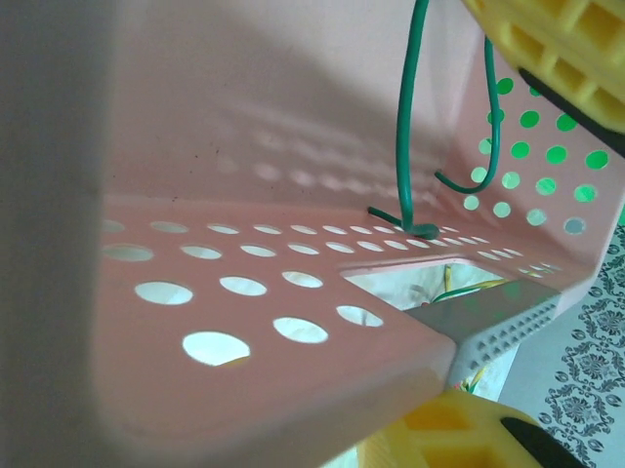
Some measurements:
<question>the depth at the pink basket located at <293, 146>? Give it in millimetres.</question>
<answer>131 mm</answer>
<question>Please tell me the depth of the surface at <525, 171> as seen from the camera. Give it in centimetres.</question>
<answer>18.2 cm</answer>
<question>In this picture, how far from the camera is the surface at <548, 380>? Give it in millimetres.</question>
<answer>508 mm</answer>
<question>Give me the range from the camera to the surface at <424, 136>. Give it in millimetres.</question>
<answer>190 mm</answer>
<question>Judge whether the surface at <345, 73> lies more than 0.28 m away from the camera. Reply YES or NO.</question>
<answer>NO</answer>
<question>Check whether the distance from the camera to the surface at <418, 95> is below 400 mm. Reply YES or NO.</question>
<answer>YES</answer>
